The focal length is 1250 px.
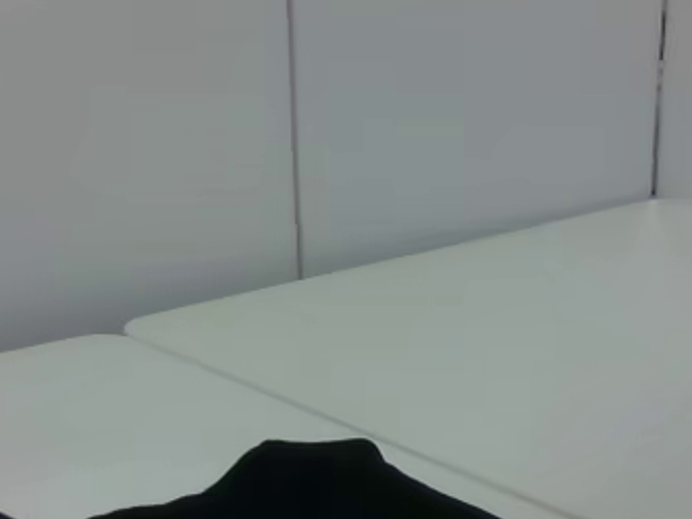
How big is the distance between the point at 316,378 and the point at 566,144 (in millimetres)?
480

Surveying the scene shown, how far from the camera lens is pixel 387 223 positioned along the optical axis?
1024 millimetres

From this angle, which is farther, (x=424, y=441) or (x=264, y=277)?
(x=264, y=277)

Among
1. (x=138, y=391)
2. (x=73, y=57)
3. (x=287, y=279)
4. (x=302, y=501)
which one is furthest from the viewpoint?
(x=287, y=279)

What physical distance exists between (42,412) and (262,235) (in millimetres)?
311

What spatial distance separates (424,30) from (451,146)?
99mm

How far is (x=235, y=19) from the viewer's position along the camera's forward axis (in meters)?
0.908

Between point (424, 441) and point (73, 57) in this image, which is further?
point (73, 57)

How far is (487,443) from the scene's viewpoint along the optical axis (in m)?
0.618

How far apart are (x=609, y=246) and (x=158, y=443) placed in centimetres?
51.6

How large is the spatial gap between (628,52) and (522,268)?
28.0 centimetres

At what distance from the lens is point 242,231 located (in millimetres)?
945

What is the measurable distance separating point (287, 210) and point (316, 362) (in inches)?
9.30

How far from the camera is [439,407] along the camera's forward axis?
0.667 m

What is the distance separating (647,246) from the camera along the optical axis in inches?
40.44

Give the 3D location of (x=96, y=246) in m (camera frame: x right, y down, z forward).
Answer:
(-0.175, -0.010, 0.877)

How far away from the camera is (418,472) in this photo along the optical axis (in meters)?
0.581

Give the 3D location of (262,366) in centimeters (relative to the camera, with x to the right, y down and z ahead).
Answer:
(-5.0, 6.4, 75.0)

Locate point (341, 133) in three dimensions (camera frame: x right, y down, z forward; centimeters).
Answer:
(-0.3, -9.7, 98.0)

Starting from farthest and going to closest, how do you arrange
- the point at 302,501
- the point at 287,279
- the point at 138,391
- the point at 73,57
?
the point at 287,279, the point at 73,57, the point at 138,391, the point at 302,501

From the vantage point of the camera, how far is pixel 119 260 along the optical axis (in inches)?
35.03

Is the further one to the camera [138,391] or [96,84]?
[96,84]

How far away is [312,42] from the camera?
949 millimetres
